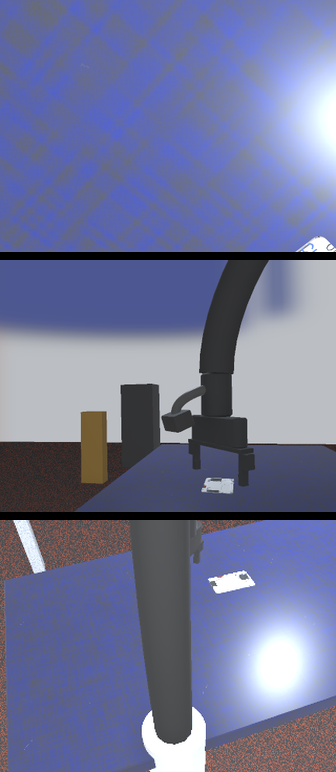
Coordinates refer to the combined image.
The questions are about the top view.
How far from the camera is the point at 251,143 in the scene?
0.13 meters

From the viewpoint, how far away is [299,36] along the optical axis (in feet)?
0.38

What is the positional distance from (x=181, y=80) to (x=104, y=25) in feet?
0.10

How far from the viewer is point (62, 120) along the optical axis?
0.12 meters

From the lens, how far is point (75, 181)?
0.425ft

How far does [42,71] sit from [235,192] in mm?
78

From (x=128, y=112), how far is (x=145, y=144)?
13mm

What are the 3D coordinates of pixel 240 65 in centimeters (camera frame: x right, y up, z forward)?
(2.3, 2.0, 11.8)

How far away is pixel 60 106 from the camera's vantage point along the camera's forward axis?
0.398 ft

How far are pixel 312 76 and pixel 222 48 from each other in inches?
1.21

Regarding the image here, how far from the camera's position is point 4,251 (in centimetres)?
13.8

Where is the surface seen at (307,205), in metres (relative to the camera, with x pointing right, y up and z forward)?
(0.050, -0.029, 0.133)

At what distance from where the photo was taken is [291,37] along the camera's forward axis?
4.56 inches

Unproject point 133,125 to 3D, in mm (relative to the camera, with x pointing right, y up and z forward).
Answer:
(-12, 0, 124)

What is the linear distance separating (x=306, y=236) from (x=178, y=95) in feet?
0.24

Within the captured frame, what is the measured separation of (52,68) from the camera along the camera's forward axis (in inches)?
4.63

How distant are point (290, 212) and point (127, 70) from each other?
0.255ft

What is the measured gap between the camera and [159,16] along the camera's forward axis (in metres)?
0.11
